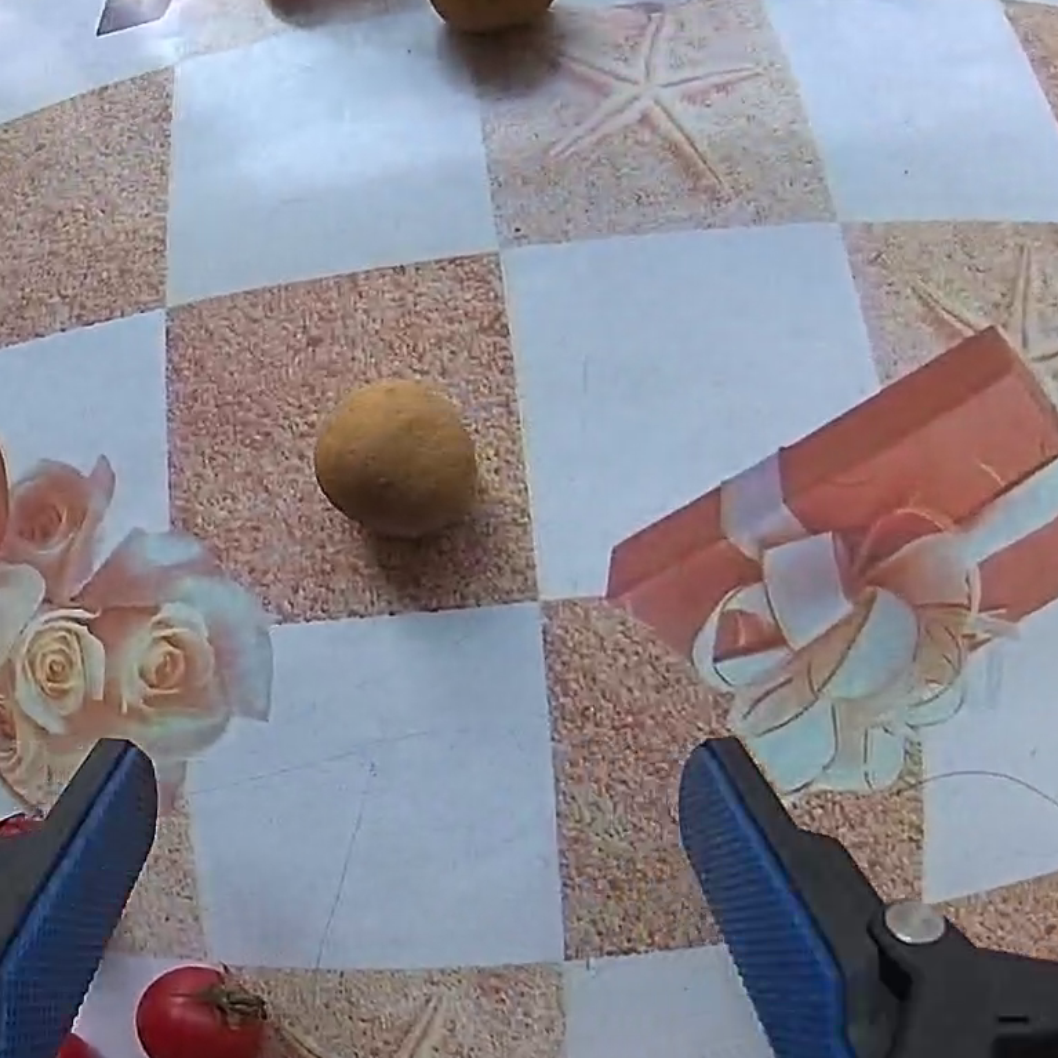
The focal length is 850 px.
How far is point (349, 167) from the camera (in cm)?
15.7
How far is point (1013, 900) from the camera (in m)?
0.118
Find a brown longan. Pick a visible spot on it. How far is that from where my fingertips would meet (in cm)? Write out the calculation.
Where the fingertips would meet: pixel (421, 766), depth ≈ 12.9 cm
Brown longan: pixel (395, 458), depth ≈ 12.8 cm
Forward = object depth - fingertip depth = 12.8 - 12.9 = -0.1 cm
Right of the fingertips ≈ -0.4 cm
Down from the fingertips ≈ -4.8 cm
Straight-line distance = √(forward² + right² + down²) = √((-0.1)² + (-0.4)² + (-4.8)²) = 4.8 cm
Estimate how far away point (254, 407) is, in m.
0.154
